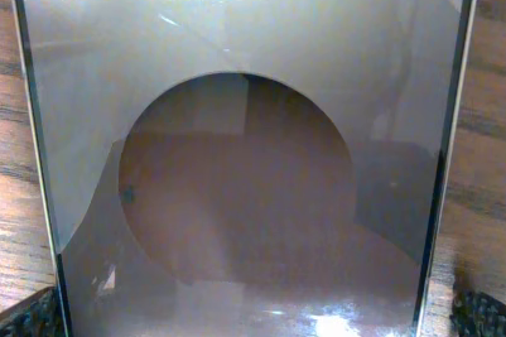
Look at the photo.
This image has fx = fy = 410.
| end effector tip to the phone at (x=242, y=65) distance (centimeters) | 5.7 |
